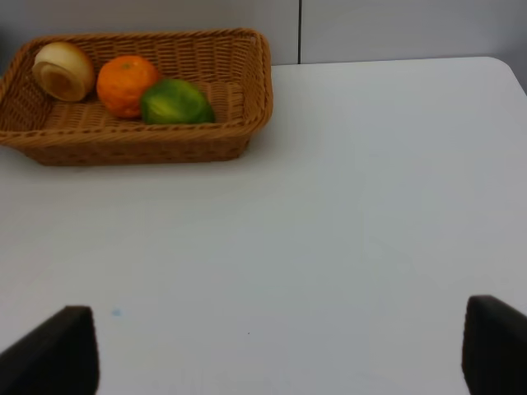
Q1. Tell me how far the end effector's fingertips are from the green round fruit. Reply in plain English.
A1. It measures 41.9 centimeters.

